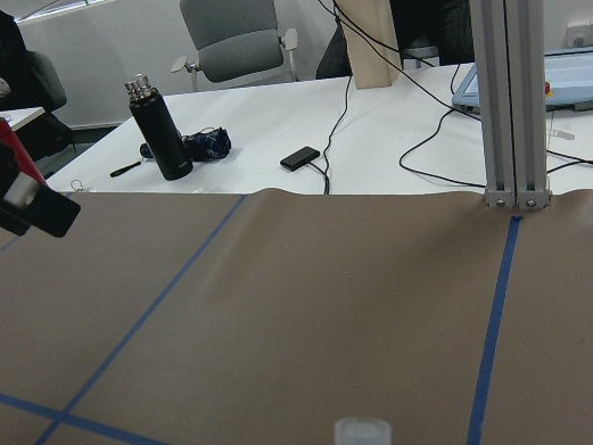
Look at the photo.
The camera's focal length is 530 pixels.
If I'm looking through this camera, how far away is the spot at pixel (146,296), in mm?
Looking through the camera, the spot at pixel (146,296) is about 672 mm away.
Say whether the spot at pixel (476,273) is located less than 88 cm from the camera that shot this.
yep
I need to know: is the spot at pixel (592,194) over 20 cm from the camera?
yep
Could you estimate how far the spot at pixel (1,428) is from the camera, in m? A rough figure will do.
In this image, the depth of the spot at pixel (1,428) is roughly 0.56 m.
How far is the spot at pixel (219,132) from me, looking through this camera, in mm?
From the lens, the spot at pixel (219,132) is about 1196 mm away.
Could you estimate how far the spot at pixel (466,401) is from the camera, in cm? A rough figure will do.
The distance between the lens and the spot at pixel (466,401) is 43 cm.
